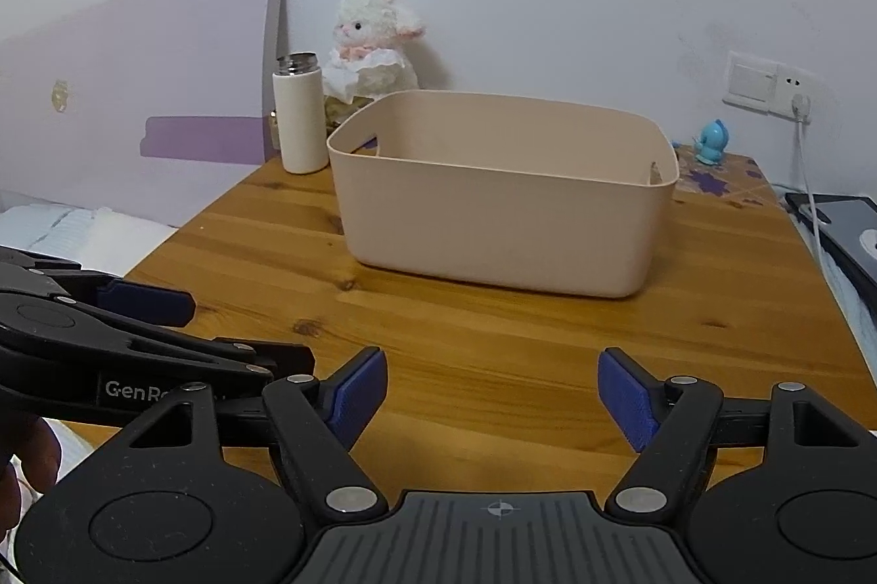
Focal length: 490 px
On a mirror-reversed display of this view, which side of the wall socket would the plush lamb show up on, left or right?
Right
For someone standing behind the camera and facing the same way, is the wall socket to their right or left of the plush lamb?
Right
